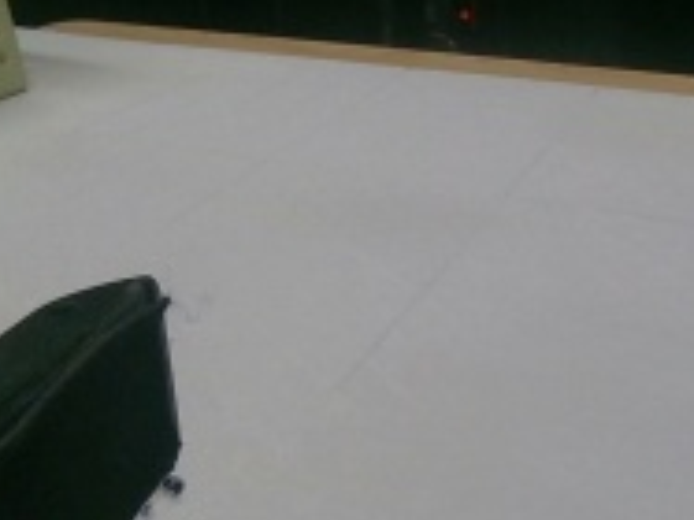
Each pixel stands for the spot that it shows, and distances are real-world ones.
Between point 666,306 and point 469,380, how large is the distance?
0.074 metres

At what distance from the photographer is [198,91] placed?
0.493 meters

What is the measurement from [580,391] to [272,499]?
0.290ft

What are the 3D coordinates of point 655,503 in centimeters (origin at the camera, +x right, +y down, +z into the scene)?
(7.3, 5.8, 18.2)

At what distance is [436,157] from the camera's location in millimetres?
375

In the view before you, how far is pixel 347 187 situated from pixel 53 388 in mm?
288

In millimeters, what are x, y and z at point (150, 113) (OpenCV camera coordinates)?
(-103, -79, 464)

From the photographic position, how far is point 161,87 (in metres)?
0.508

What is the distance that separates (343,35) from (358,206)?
1.466 metres

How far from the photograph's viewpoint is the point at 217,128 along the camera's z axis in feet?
1.432

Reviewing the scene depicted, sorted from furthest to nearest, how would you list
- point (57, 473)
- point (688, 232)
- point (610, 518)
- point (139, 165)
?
point (139, 165), point (688, 232), point (610, 518), point (57, 473)

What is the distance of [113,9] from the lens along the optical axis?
1.423 meters

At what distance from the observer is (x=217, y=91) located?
49.1cm

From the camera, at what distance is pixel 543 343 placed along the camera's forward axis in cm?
24.2

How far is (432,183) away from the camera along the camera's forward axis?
35.1 centimetres

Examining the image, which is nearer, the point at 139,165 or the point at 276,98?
the point at 139,165

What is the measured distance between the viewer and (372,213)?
333 millimetres

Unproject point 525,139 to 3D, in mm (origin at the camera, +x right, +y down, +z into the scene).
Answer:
(87, -59, 387)

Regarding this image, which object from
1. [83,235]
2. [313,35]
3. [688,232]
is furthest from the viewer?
[313,35]

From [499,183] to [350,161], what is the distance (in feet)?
0.243

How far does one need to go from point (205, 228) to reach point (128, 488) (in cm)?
25.7

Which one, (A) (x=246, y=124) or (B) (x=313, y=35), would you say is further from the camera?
(B) (x=313, y=35)

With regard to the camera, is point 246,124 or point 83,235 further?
point 246,124
